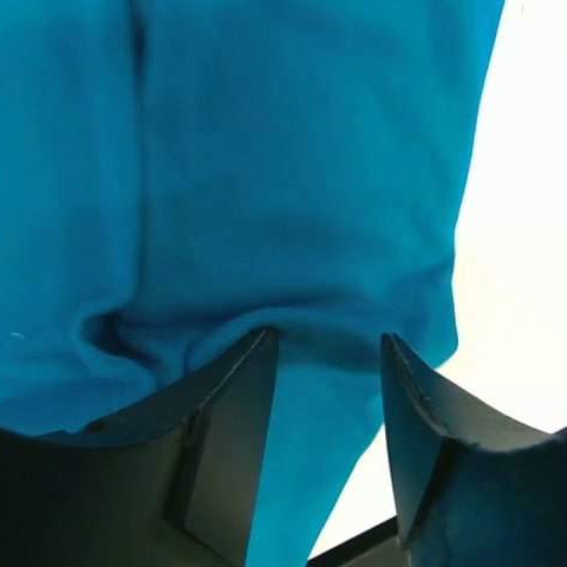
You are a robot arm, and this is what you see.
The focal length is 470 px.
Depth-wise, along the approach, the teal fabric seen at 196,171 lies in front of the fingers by 26mm.
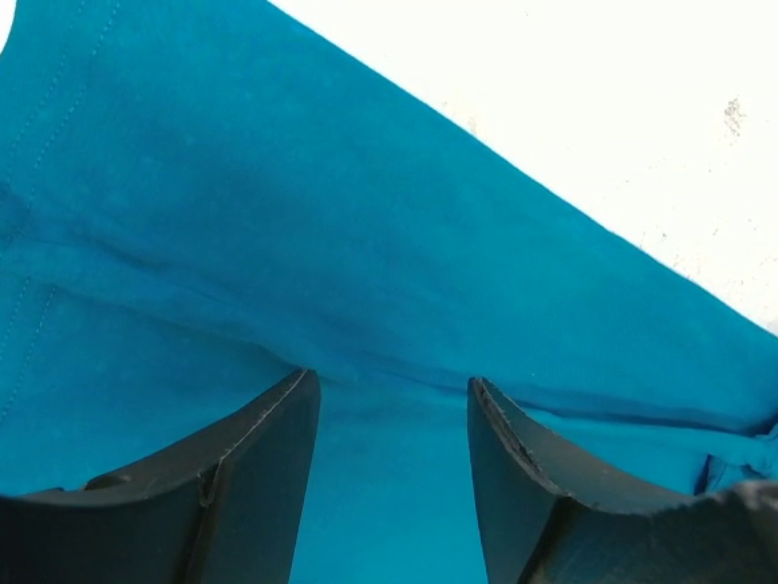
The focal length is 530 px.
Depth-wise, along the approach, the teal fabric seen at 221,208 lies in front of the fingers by 55mm.
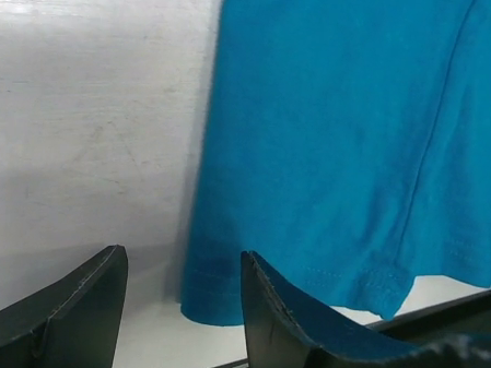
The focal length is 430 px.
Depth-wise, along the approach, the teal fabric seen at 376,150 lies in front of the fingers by 50mm.
